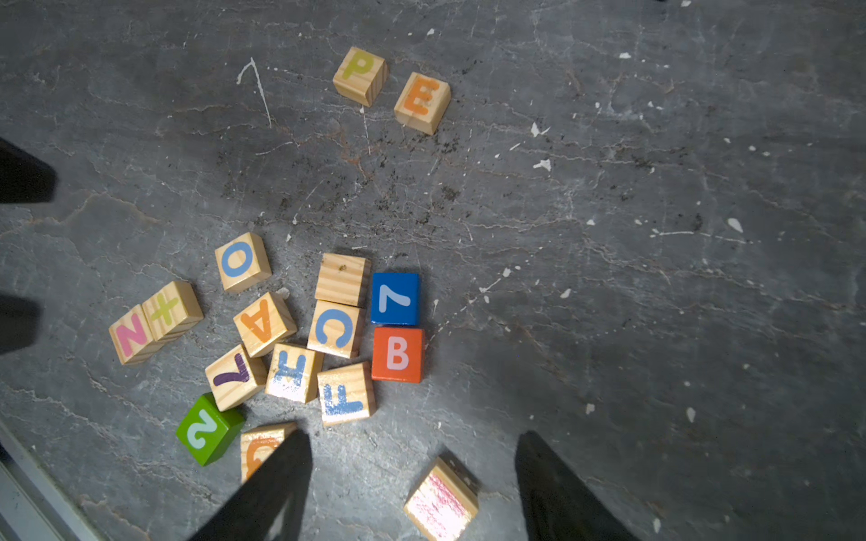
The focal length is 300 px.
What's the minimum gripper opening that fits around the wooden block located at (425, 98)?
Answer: around 0.032 meters
